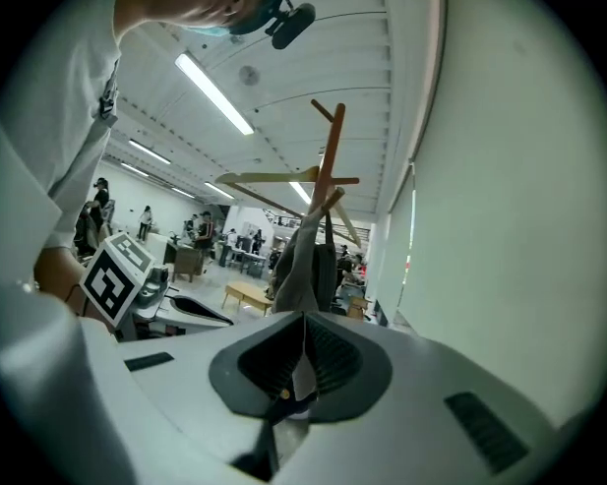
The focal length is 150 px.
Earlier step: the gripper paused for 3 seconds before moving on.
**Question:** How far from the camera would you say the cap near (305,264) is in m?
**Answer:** The camera is 0.20 m from the cap near (305,264).

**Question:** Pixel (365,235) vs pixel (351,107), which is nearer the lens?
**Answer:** I'd say pixel (351,107).

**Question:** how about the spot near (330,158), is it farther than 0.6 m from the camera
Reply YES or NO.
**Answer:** NO

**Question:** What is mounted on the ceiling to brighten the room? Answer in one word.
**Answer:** Lights

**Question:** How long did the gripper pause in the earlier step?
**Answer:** 3 seconds

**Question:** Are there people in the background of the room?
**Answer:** Yes, there are several.

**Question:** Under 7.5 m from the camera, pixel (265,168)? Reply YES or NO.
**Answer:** YES

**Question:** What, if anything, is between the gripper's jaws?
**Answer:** Something grey, like cloth

